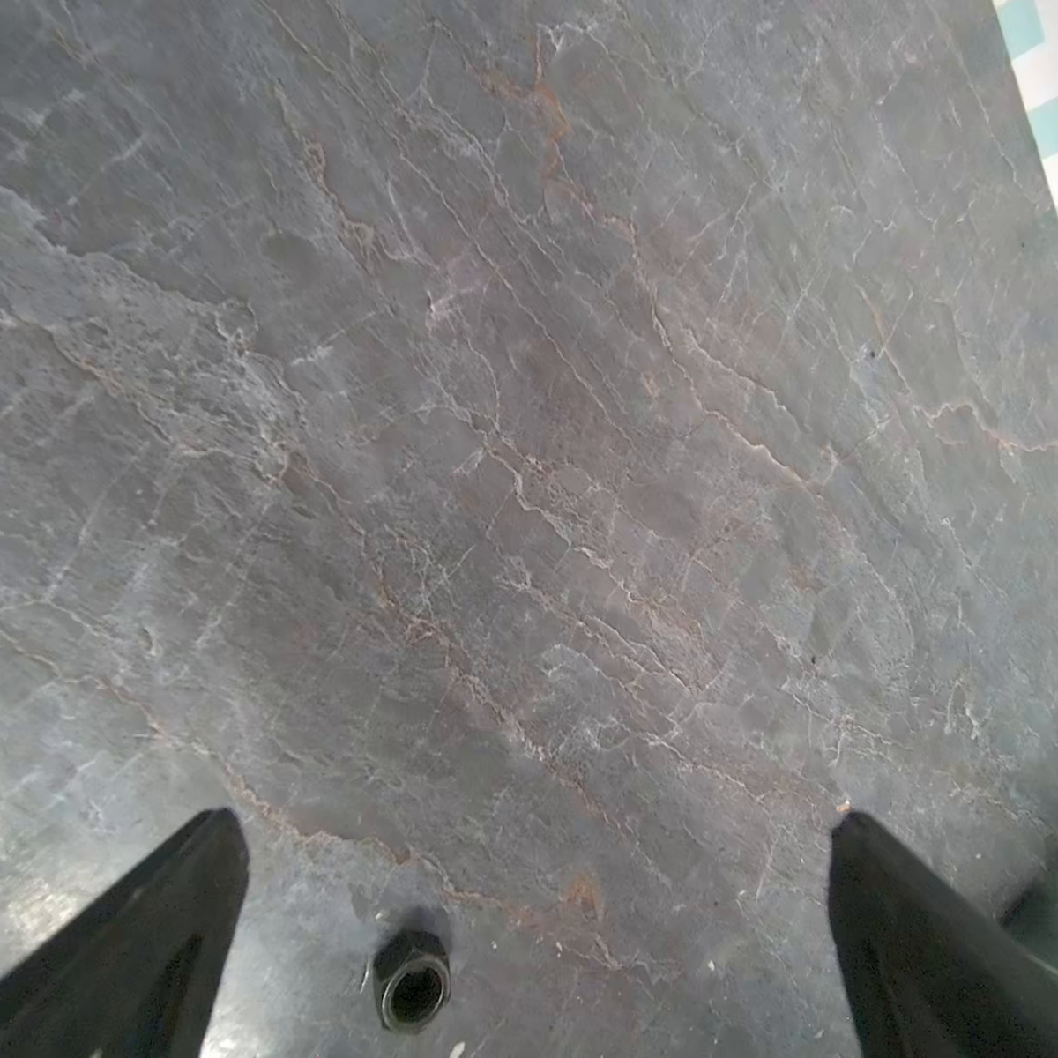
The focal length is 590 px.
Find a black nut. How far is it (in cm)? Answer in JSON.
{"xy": [408, 967], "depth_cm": 17.0}
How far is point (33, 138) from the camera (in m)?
0.14
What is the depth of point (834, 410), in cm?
26.9
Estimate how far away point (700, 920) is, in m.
0.23
